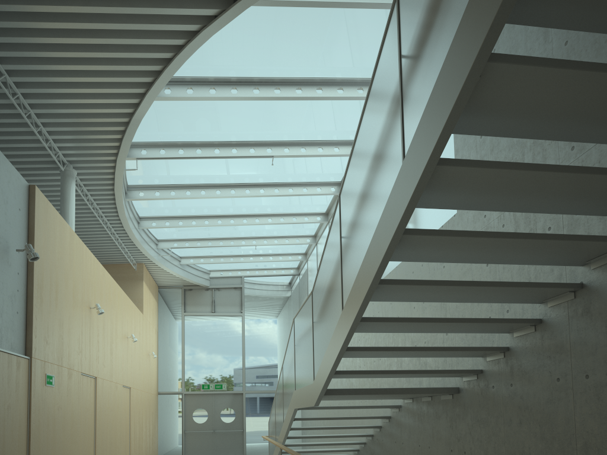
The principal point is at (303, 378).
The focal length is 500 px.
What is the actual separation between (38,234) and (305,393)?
12.3 feet

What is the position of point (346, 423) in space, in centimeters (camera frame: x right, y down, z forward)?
(90, 96, 1057)

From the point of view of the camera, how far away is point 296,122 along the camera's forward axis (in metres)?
8.14

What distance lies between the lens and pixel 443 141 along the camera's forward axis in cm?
217

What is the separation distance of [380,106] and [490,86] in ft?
3.63

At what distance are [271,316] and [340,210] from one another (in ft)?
43.2

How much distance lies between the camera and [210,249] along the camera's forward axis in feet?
47.7

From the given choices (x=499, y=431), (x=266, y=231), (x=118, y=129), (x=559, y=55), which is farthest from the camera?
(x=266, y=231)

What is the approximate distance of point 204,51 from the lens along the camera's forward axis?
6290 mm

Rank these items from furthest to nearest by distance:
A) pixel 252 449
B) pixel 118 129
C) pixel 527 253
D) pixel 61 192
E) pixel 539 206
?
1. pixel 252 449
2. pixel 61 192
3. pixel 118 129
4. pixel 527 253
5. pixel 539 206

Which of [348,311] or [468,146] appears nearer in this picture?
[348,311]

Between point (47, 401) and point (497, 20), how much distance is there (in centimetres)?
620

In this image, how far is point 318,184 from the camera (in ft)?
34.7

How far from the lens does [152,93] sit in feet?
20.3

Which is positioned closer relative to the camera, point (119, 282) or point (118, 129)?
point (118, 129)

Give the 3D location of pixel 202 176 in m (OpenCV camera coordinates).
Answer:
(-1.96, -3.92, 9.77)

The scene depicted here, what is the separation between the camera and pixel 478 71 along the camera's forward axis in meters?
1.87

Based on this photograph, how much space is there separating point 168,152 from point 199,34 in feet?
11.2

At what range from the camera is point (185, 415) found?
54.3 ft

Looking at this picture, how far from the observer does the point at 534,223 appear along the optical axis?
4.07m

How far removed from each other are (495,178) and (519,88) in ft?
1.62

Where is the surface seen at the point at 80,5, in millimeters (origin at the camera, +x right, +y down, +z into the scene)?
(-2127, -3553, 4801)

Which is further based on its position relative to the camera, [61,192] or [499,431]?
[61,192]
